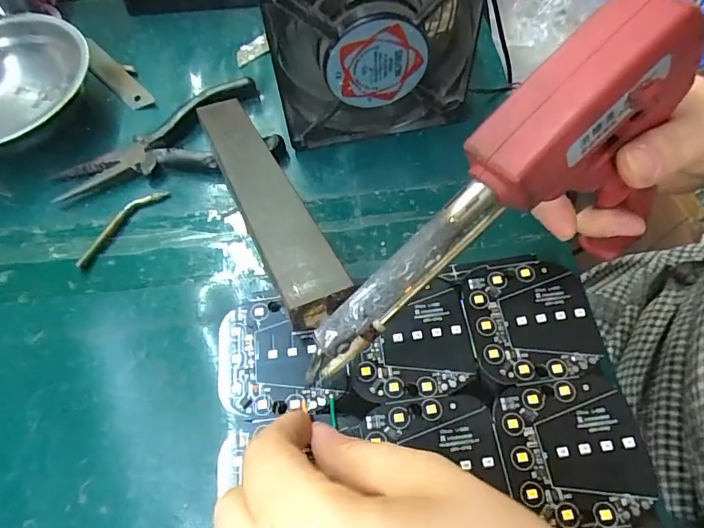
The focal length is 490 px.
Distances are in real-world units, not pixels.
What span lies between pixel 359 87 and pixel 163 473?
24.1cm

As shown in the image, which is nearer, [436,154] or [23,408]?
[23,408]

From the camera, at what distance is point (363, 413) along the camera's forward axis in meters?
0.20

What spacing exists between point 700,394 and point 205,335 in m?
0.24

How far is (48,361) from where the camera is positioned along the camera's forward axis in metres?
0.28

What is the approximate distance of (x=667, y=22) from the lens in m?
0.15

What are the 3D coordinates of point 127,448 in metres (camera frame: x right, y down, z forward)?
(-0.116, 0.095, 0.253)

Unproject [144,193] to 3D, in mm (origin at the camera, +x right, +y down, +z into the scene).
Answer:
(-138, -47, 327)

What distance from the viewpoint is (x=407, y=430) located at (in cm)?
19.5

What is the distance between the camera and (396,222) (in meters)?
0.31

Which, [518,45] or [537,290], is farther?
[518,45]

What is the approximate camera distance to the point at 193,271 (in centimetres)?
29.9

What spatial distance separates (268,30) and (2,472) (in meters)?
0.27

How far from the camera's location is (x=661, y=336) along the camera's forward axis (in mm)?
338

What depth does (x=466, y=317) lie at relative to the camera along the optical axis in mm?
217

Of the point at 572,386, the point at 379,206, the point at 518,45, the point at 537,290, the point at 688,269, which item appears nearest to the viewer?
the point at 572,386

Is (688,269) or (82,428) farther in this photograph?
(688,269)

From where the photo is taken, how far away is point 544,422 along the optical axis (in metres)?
0.19

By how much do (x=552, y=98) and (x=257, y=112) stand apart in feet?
0.80

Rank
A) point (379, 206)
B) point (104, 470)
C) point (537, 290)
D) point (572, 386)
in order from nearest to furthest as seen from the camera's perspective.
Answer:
point (572, 386)
point (537, 290)
point (104, 470)
point (379, 206)

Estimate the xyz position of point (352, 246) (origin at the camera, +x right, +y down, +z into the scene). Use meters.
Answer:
(0.000, -0.011, 0.303)

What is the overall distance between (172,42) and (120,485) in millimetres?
327

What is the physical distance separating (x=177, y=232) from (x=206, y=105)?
9.4 cm
